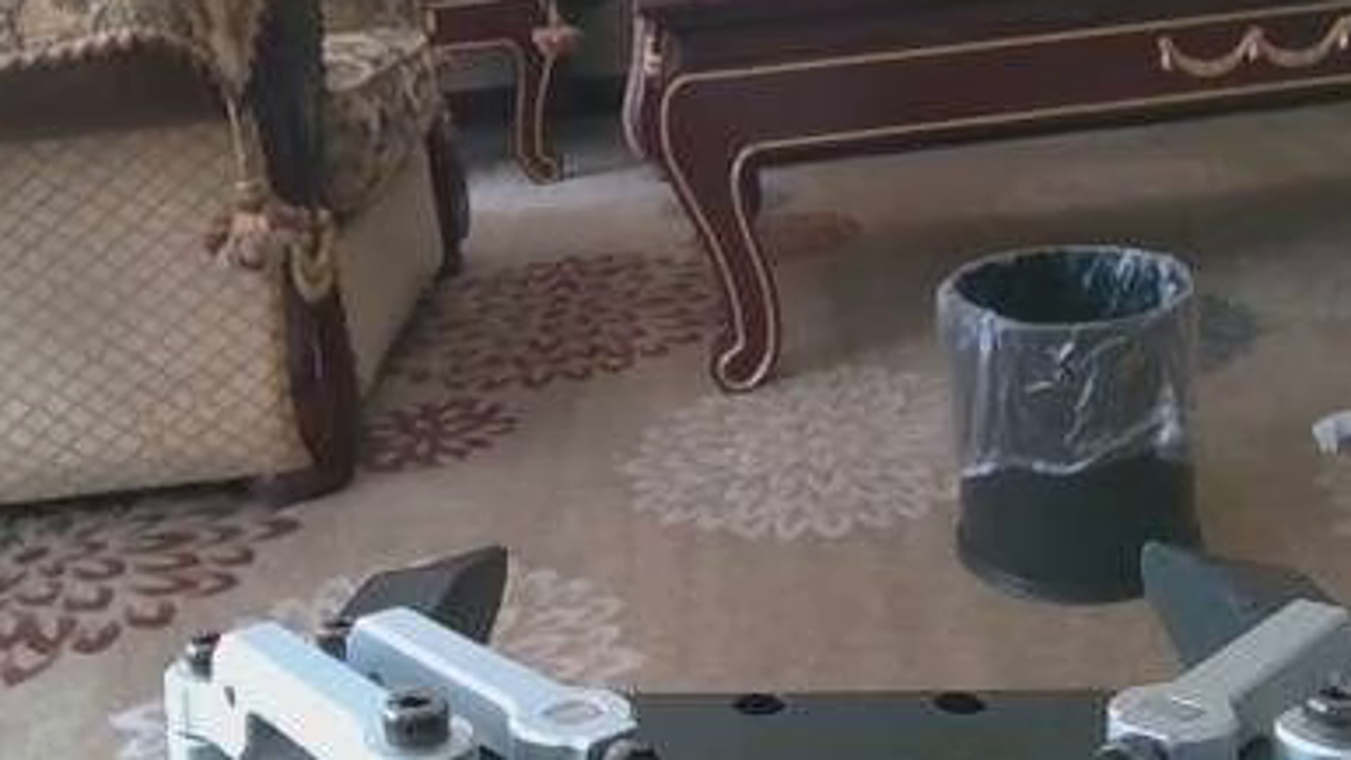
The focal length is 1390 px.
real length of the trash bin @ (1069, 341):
13.2 in
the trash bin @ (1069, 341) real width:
7.7 in
